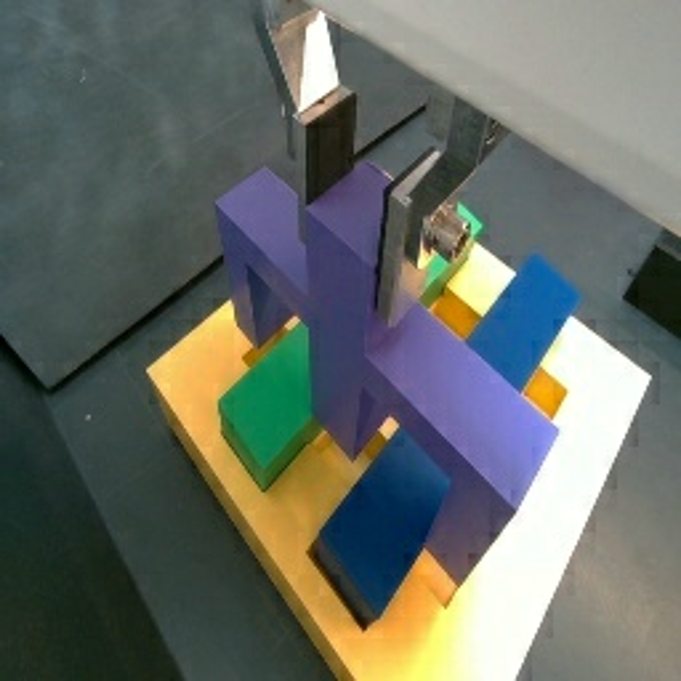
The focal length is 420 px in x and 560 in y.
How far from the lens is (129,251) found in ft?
1.081

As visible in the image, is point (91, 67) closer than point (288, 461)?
No

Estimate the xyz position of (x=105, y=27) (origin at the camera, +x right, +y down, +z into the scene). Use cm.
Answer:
(-17.5, -18.2, 31.8)

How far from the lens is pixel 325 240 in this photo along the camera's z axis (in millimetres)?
141

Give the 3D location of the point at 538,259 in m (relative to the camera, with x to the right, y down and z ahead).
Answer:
(0.136, -0.042, 0.273)

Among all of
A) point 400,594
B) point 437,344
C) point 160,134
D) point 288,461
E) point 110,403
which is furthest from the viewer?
point 160,134

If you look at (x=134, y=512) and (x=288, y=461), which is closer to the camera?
(x=288, y=461)

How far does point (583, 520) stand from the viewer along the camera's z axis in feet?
0.725

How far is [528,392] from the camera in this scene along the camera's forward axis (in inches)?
11.33

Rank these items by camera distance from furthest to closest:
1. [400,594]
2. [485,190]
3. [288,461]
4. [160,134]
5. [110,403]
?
[485,190], [160,134], [110,403], [288,461], [400,594]

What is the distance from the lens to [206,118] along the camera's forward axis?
0.360m

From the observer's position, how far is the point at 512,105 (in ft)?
0.217

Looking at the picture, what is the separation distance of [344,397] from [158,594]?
158mm

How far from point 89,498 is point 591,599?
31.9 cm

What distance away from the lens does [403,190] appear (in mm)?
112

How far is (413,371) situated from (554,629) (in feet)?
0.594

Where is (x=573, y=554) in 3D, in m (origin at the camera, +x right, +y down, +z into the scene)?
(0.154, 0.102, 0.265)

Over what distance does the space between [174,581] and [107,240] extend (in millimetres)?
198

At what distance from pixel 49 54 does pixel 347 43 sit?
0.277 meters

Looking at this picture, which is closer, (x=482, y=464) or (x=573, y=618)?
(x=482, y=464)

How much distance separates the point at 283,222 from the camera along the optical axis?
18.8 cm

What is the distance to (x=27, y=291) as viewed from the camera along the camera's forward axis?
29.4 centimetres
